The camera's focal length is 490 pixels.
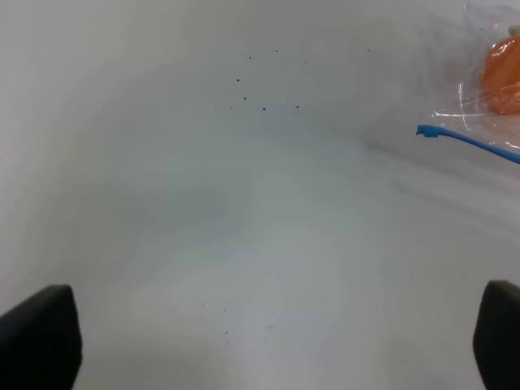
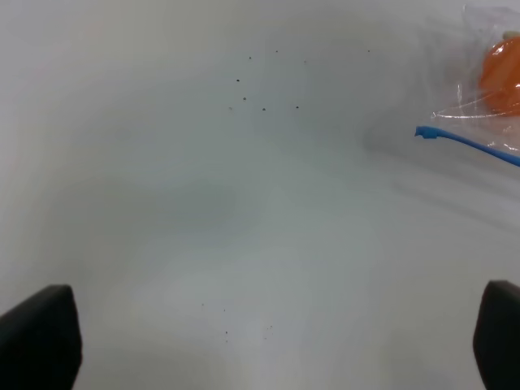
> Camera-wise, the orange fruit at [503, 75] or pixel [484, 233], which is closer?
pixel [484, 233]
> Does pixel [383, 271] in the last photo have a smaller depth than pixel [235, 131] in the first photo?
Yes
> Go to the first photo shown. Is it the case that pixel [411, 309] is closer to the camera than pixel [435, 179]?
Yes
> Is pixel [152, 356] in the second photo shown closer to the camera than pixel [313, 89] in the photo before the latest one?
Yes
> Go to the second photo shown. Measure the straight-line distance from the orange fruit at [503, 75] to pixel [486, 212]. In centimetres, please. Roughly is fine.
16
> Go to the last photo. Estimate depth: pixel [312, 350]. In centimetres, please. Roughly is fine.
36
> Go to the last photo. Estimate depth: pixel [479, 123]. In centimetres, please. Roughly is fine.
47
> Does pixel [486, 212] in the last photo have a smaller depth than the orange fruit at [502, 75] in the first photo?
Yes
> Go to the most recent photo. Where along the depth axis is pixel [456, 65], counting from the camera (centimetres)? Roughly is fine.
51
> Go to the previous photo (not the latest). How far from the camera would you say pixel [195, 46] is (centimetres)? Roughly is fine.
52
